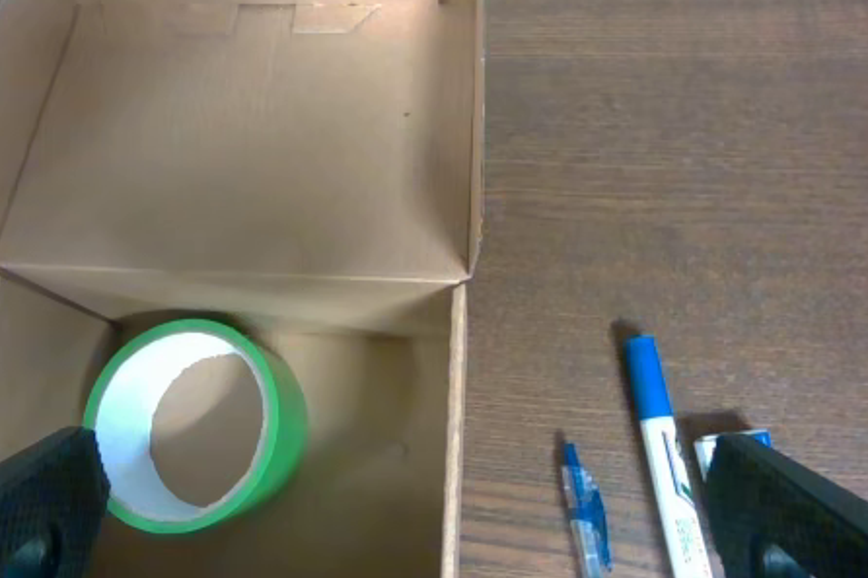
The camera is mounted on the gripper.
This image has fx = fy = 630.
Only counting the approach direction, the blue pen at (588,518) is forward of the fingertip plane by 0.132 m.
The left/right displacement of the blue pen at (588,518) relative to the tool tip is 0.081 m right.
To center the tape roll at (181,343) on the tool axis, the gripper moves 0.110 m left and 0.106 m down.
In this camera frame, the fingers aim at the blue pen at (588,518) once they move down.
